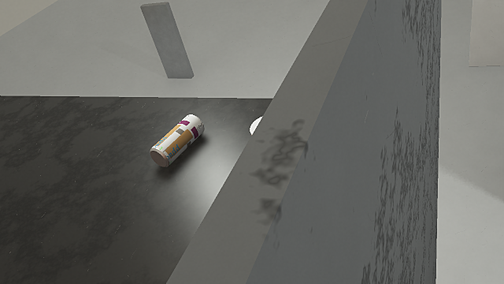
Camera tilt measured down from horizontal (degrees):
36°
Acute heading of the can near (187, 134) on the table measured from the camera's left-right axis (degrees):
56°
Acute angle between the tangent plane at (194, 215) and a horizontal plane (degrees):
0°
